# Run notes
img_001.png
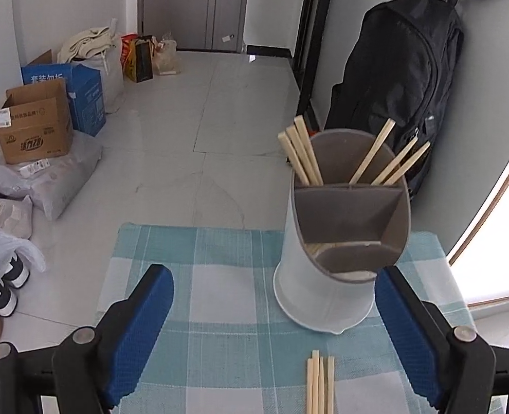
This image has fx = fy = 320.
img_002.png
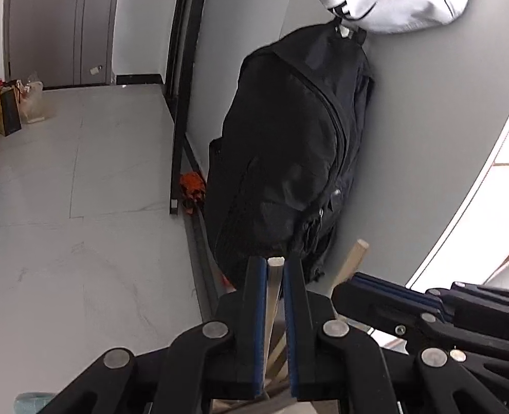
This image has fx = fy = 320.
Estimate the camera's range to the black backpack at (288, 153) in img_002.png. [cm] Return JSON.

{"result_cm": 39.4}

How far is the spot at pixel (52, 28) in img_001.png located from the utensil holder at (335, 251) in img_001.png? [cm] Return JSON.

{"result_cm": 158.8}

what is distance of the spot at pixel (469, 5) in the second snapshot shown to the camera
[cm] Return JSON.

{"result_cm": 24.5}

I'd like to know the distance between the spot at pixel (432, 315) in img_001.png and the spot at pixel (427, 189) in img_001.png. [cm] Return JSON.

{"result_cm": 56.3}

